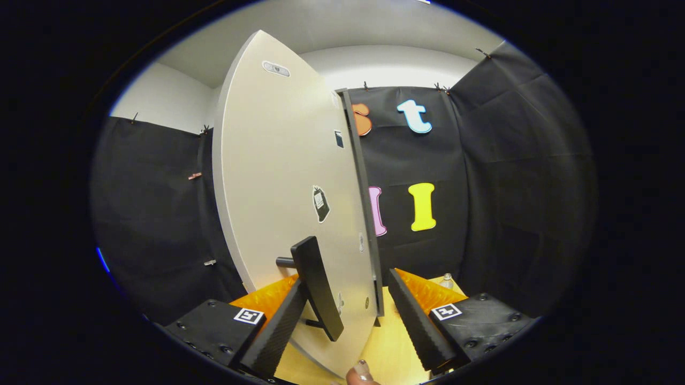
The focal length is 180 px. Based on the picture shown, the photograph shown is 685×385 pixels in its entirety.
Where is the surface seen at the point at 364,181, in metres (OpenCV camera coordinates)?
(0.047, -0.056, 0.458)

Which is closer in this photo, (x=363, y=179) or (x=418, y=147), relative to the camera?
(x=363, y=179)

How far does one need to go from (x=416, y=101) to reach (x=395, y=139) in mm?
356

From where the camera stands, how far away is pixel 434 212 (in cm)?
89.2

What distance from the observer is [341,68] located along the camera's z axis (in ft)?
3.019

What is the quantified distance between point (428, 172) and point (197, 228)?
1.516 m

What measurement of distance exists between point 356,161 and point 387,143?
54.3cm

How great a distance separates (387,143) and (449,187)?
458 millimetres

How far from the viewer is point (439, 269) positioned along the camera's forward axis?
0.889 meters

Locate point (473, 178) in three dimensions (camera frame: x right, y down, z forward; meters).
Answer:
(0.729, -0.140, 0.807)

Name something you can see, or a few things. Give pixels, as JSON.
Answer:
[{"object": "shoe cabinet door", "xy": [278, 181]}, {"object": "small clear bottle", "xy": [448, 279]}, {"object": "dark bar handle", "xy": [317, 286]}]

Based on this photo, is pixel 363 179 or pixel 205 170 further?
pixel 205 170

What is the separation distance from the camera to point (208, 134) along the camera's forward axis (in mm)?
947

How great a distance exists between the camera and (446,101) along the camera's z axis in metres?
0.828

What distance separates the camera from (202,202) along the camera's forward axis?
90.2 cm

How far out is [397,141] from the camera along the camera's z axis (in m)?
0.896

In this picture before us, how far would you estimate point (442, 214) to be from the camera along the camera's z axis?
886 millimetres
